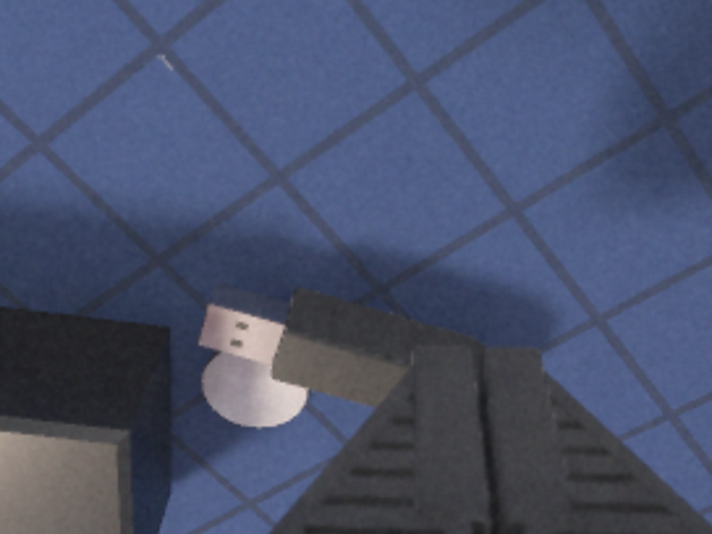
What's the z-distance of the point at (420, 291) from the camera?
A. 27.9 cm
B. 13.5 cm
B.
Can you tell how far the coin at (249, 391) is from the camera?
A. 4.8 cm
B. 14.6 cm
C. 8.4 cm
B.
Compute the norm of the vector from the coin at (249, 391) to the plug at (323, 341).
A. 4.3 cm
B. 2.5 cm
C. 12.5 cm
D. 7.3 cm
B.
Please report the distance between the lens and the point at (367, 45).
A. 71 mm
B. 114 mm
B.
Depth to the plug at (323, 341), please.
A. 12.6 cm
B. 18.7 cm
A.
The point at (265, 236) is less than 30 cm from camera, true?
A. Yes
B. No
A.
